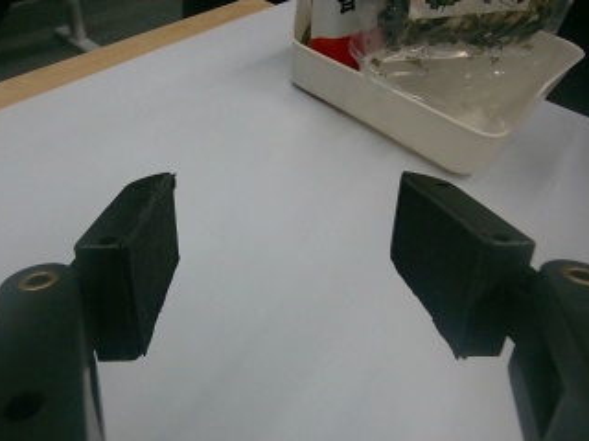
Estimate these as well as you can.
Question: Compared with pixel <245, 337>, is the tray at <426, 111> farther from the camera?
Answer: yes

